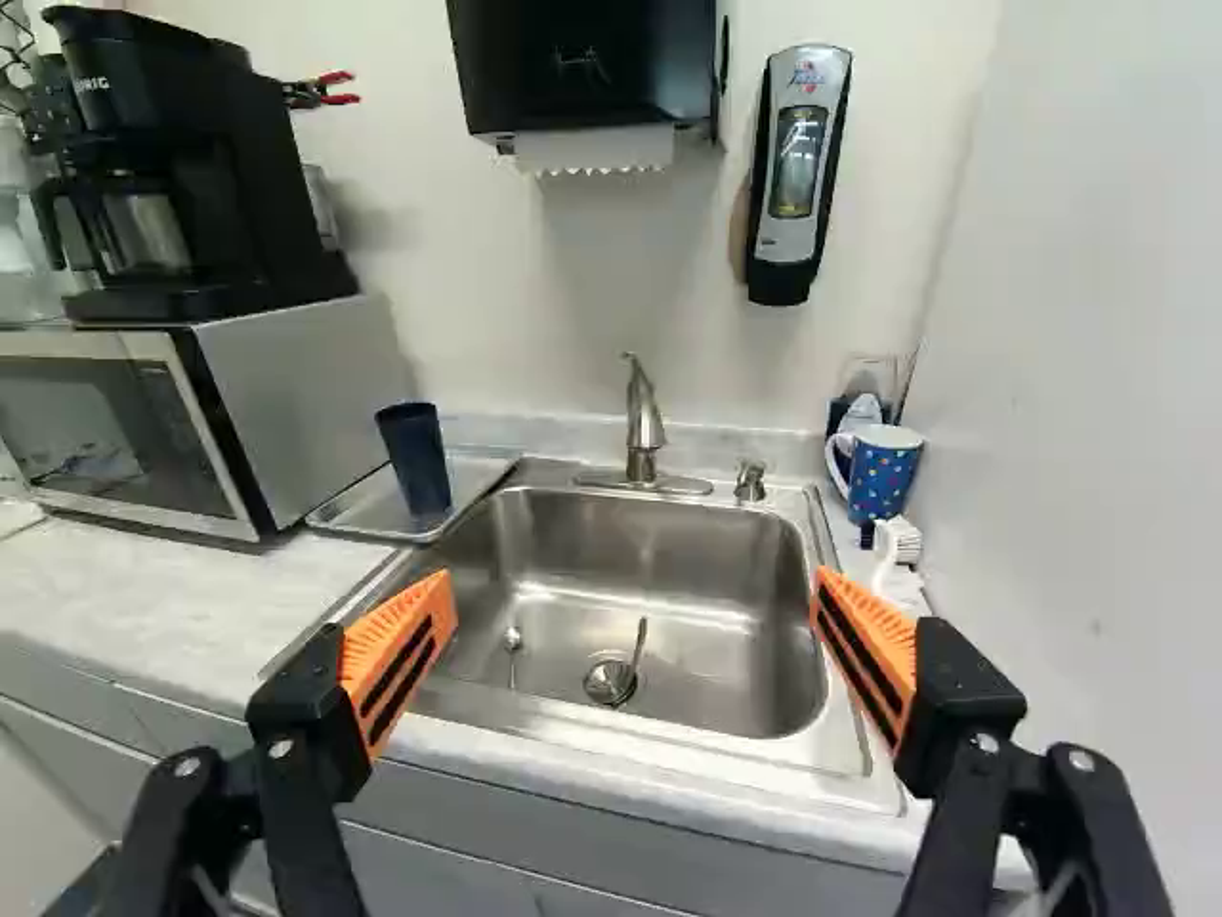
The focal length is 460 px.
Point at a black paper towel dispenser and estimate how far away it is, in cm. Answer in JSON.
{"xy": [583, 67], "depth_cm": 47.4}
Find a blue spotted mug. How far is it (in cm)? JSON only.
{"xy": [884, 469], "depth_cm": 63.9}
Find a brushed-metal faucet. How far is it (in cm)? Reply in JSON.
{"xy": [646, 421], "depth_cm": 58.8}
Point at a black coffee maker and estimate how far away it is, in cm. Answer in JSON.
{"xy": [189, 170], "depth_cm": 57.2}
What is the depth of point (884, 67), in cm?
58.8
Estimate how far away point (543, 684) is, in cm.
72.2
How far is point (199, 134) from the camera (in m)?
0.534
